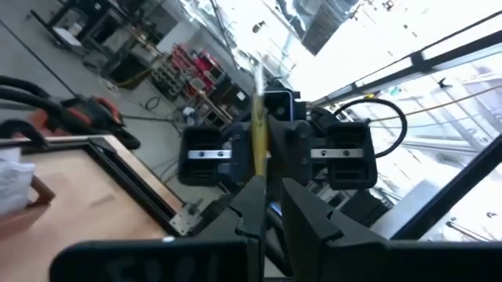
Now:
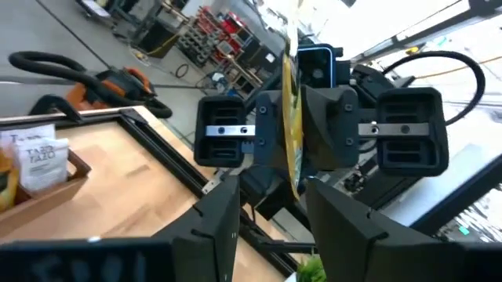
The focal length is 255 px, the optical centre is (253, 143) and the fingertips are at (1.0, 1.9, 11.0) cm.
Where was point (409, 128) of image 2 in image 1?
[348, 152]
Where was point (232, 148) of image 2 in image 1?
[210, 170]
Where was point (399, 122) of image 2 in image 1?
[342, 148]
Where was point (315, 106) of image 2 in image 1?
[277, 133]
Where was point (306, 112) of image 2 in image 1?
[270, 138]
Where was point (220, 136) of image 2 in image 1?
[201, 159]
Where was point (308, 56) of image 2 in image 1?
[273, 97]
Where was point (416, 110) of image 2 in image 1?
[355, 140]
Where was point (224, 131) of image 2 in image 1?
[204, 155]
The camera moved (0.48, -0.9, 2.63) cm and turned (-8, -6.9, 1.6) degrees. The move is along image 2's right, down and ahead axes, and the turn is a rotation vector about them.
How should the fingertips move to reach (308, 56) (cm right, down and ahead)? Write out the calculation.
Match in image 1: (273, 97)
Lens distortion: small
With the camera's turn undone = (273, 97) rotated by (8, 6.9, -1.6) degrees = (304, 57)
Shift in x = 304 - 308 = -4 px, too small to triangulate
Estimated depth ≈ 22.2 cm
Right of the camera ≈ 4.9 cm
Down from the camera ≈ -7.7 cm
From the fingertips = (right, down, depth) - fingertips = (4.9, -7.7, 22.2) - (1.0, 1.9, 11.0) = (3.9, -9.6, 11.2) cm
Would the fingertips close on that exact spot? no
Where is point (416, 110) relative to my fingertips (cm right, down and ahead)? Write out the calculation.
Match in image 1: (355, 140)
Lens distortion: too large to triangulate
Estimated depth ≈ 18.8 cm
Right of the camera ≈ 12.2 cm
Down from the camera ≈ -2.4 cm
From the fingertips = (right, down, depth) - fingertips = (12.2, -2.4, 18.8) - (1.0, 1.9, 11.0) = (11.2, -4.3, 7.8) cm
Would the fingertips close on that exact spot? no
